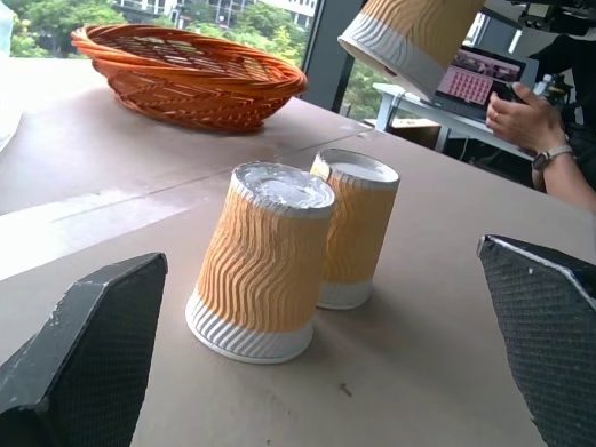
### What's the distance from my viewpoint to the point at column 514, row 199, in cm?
Approximately 63.3 cm

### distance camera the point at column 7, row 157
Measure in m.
Approximately 0.347 m

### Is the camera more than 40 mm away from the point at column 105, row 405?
Yep

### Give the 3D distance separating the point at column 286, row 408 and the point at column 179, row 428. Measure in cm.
Approximately 4.9 cm

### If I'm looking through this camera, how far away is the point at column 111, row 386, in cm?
Approximately 7.0 cm

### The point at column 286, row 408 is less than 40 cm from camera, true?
Yep

